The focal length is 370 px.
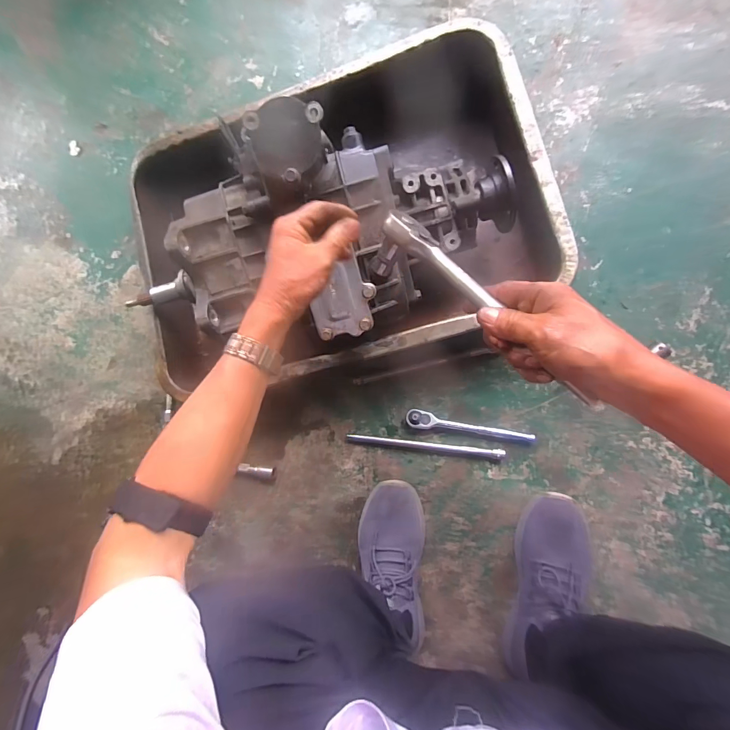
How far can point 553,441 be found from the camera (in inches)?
22.61

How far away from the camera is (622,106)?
0.583 m

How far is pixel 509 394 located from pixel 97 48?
103.9cm

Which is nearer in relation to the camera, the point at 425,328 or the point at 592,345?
the point at 592,345

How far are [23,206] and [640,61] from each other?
1.166 m

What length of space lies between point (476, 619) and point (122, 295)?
0.846m

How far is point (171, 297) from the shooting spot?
561mm

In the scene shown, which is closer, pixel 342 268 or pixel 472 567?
pixel 342 268

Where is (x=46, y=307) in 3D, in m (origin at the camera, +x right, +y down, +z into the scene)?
(-0.644, -0.117, 0.750)

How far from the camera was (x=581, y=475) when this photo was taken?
1.835 ft

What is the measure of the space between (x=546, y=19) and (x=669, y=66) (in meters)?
0.203

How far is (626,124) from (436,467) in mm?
616

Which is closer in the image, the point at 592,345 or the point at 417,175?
the point at 592,345

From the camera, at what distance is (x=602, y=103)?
23.08 inches

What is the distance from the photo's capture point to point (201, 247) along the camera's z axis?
1.621 ft

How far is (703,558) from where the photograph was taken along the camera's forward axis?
1.738ft

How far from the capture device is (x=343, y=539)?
2.037 ft

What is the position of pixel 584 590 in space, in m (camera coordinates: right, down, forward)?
(0.291, 0.300, 0.493)

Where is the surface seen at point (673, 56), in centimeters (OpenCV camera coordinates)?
(47.3, -47.3, 57.0)

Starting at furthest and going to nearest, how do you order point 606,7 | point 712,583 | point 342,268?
point 606,7
point 712,583
point 342,268

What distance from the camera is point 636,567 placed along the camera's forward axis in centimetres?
53.8

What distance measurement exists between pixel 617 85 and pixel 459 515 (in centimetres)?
72.1

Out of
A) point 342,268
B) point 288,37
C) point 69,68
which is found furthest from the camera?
point 69,68
